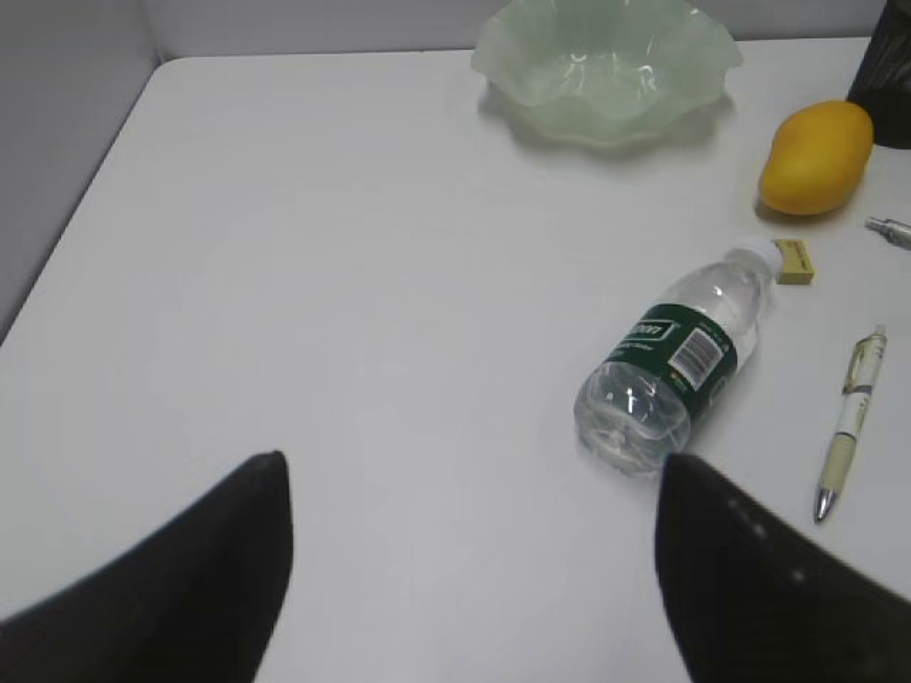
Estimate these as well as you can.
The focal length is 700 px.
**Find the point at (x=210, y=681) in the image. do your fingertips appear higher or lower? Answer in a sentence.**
In the image, the fingertips appear higher than the point at (x=210, y=681).

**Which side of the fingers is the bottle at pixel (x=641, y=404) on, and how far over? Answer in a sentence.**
That's 8.8 centimetres to the right.

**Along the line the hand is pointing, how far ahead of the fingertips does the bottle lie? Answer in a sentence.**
The bottle is 21.1 centimetres ahead.

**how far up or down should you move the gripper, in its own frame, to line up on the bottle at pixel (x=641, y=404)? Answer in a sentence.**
Move the gripper 9.1 centimetres down.

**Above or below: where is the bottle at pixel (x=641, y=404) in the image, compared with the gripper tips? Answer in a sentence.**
In the image, the bottle at pixel (x=641, y=404) is above the gripper tips.

